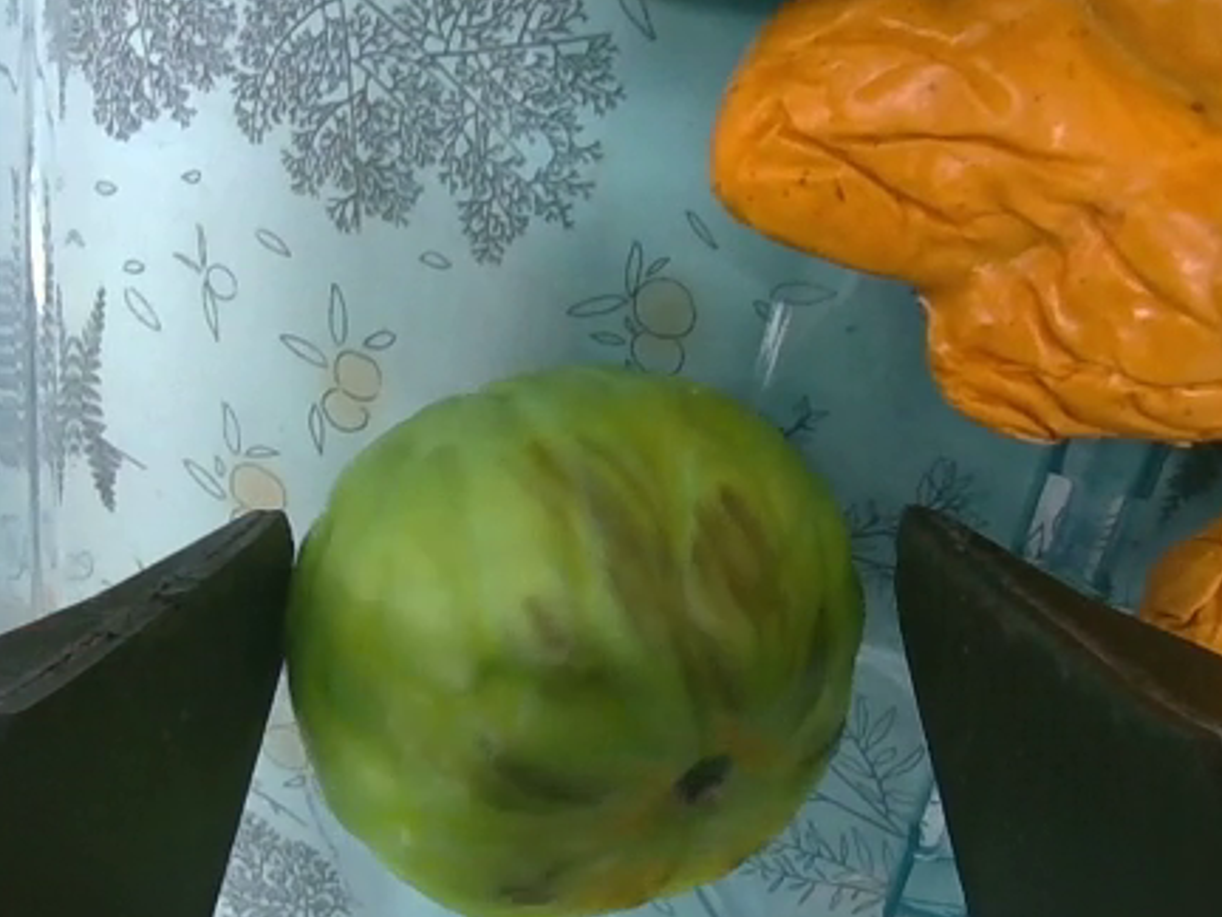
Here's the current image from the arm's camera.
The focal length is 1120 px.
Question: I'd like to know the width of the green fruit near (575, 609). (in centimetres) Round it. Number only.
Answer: 7

